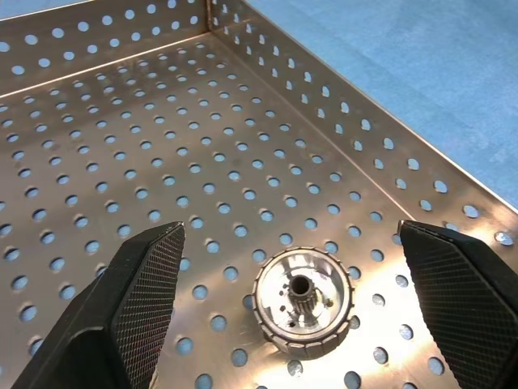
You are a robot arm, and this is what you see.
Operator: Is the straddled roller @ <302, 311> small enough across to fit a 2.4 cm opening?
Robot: No.
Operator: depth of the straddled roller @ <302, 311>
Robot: ~13.7 cm.
